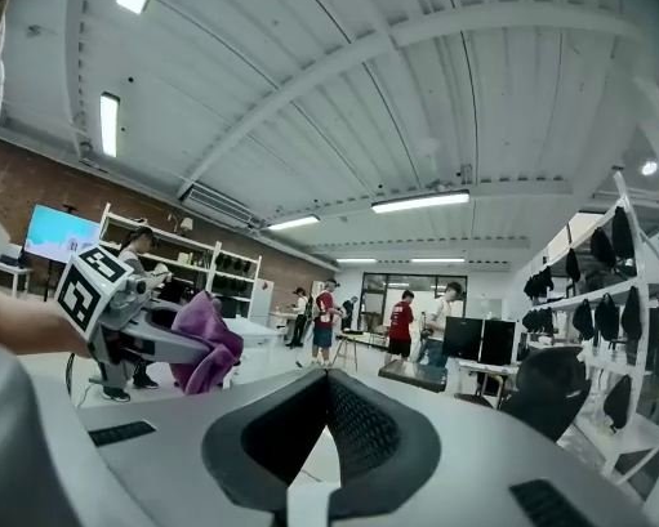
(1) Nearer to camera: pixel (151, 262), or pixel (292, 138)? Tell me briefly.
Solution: Pixel (292, 138).
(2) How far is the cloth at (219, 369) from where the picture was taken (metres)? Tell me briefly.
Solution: I'd estimate 0.18 m.
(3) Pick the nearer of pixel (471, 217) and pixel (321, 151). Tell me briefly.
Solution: Pretty sure it's pixel (321, 151).
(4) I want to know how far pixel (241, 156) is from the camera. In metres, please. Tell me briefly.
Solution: Its depth is about 2.31 m.
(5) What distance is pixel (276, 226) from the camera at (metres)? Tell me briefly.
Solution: 3.59 m or so.
